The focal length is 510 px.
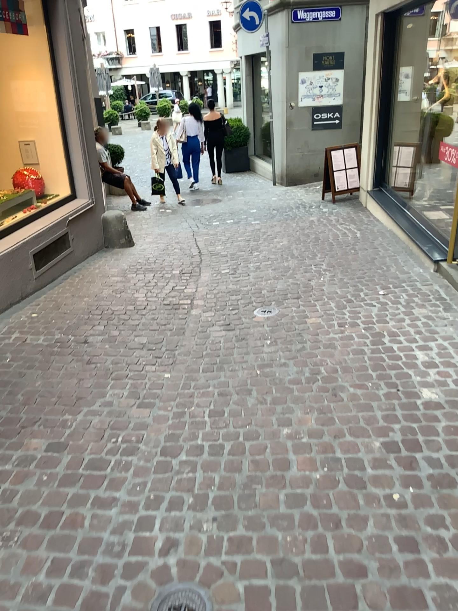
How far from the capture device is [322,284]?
455cm

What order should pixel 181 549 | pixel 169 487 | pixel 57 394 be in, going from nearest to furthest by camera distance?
pixel 181 549 → pixel 169 487 → pixel 57 394

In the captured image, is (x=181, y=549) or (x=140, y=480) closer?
(x=181, y=549)

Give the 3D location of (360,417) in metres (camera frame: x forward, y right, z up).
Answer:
(2.60, 0.68, -0.61)

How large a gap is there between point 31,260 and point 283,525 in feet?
11.6

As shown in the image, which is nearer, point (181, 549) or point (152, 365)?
point (181, 549)

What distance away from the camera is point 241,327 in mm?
3818

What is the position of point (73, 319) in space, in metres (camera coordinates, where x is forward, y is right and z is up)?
(4.05, -1.23, -0.17)

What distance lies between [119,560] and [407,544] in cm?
106

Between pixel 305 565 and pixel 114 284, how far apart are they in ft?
11.6

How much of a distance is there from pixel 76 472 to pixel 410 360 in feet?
6.67

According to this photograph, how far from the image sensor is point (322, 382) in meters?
2.97

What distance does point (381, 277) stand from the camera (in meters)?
4.59

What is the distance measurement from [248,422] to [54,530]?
1049 millimetres

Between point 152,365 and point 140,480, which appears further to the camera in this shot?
point 152,365

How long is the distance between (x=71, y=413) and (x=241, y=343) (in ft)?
4.12

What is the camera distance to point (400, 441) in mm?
2393

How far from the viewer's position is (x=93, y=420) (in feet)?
8.95

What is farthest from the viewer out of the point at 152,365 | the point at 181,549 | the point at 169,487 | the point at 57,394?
the point at 152,365

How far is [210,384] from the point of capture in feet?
10.00

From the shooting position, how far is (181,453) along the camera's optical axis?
2434 millimetres

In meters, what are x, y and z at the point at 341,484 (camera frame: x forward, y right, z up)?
(2.15, 0.48, -0.79)

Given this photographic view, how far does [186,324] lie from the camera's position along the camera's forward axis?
3.93 m
